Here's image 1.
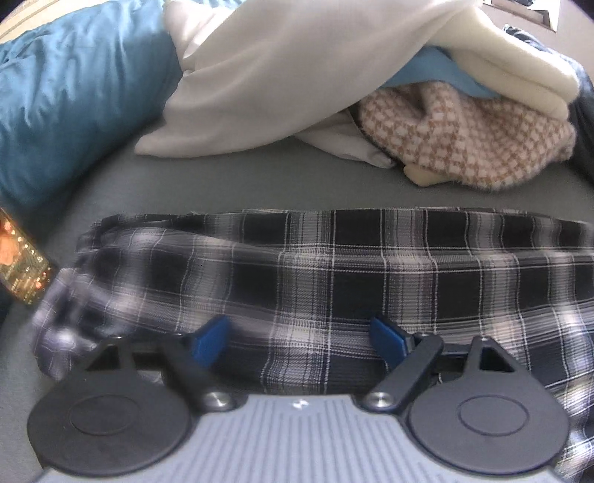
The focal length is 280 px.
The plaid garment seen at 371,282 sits 165 mm from the camera.
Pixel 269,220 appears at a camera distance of 201 mm.
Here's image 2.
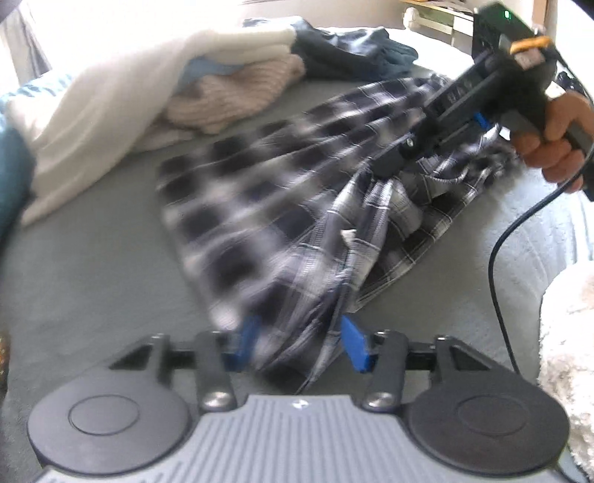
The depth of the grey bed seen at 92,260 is 274 mm.
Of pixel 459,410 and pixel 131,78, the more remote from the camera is pixel 131,78.
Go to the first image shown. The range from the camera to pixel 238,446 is 48 mm.
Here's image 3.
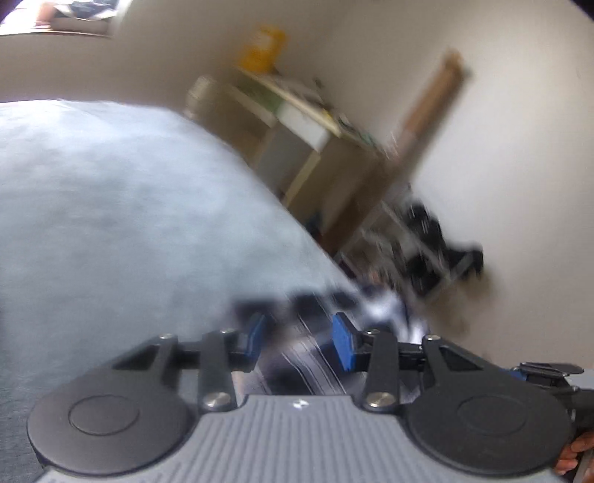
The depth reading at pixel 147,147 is 403 mm.
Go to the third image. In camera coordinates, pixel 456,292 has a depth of 1159 mm.
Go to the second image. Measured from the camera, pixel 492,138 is 332 mm away.
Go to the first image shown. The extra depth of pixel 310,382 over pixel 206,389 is 75 mm.
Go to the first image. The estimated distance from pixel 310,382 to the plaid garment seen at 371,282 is 69 mm.
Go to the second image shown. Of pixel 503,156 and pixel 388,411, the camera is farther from pixel 503,156.
